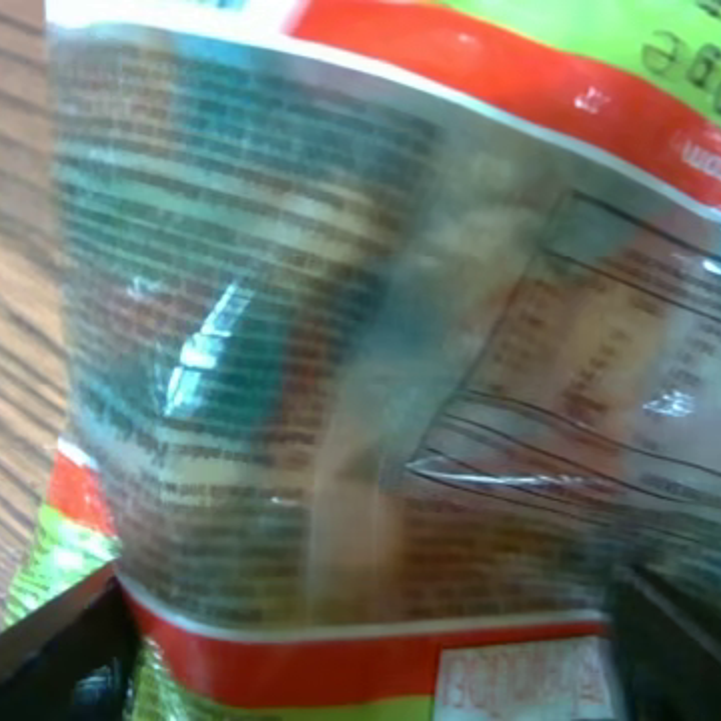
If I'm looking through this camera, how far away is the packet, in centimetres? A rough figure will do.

Around 8 centimetres.

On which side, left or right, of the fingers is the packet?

The packet? right.

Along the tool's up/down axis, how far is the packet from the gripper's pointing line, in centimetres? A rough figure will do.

Should be 4 centimetres up.

